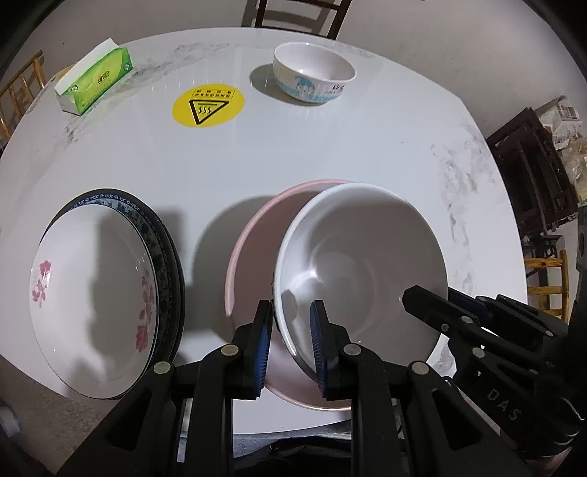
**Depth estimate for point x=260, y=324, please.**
Its depth is about 3.7 in.

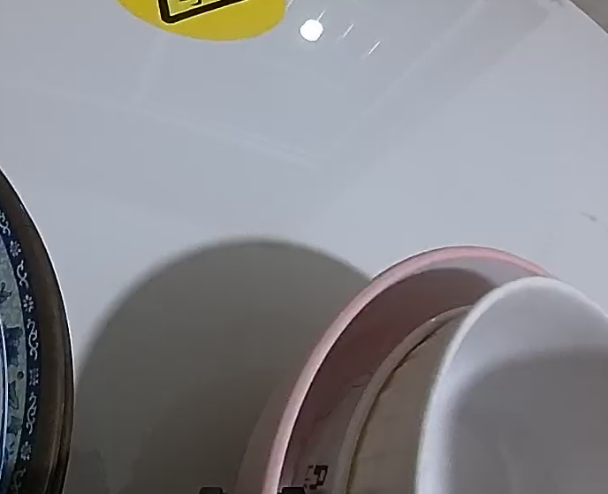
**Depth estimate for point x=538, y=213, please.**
Its depth is about 12.3 in.

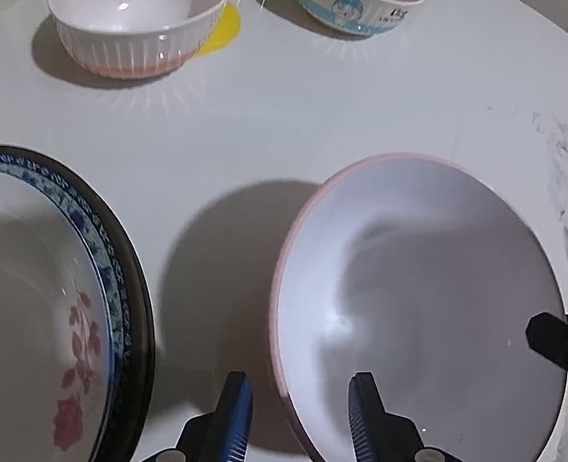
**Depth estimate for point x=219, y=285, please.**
Its depth is about 8.0 in.

